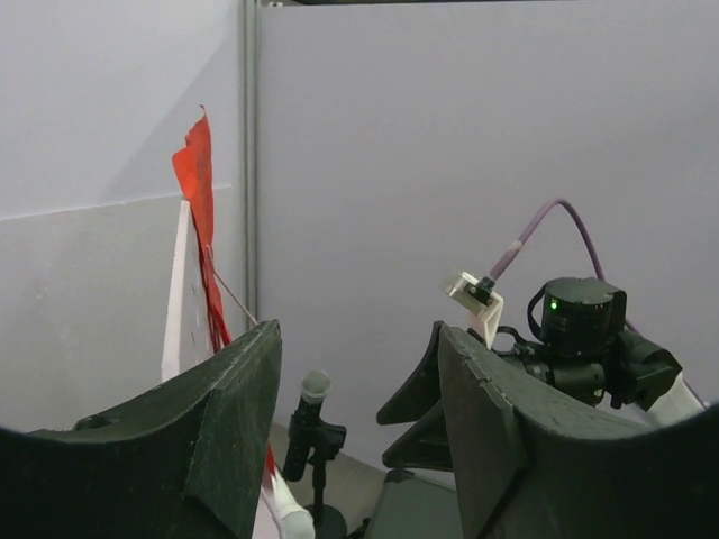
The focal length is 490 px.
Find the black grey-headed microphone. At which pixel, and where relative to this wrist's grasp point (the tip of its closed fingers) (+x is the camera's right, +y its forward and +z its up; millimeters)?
(308, 421), offset (-84, 664, -237)

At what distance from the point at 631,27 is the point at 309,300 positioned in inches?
30.41

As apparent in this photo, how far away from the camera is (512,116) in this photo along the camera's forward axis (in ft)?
2.632

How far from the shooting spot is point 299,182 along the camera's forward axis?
1028 millimetres

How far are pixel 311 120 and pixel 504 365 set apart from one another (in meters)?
0.937

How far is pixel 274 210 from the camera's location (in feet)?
3.534

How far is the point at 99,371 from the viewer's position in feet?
2.795

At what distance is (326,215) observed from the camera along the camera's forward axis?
101.9 centimetres

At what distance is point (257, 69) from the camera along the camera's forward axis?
100.6 cm

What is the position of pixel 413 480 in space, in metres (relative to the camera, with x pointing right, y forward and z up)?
(0.101, 0.896, -0.391)

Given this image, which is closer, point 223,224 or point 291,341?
point 223,224

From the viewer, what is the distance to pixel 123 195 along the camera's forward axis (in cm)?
82.7

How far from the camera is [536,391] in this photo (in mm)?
88

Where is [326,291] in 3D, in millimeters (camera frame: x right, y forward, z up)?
(-72, 1068, -48)

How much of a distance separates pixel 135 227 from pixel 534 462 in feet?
2.963

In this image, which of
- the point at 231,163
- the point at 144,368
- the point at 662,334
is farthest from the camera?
the point at 231,163

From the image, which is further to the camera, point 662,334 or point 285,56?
point 285,56

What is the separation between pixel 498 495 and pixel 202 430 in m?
0.050
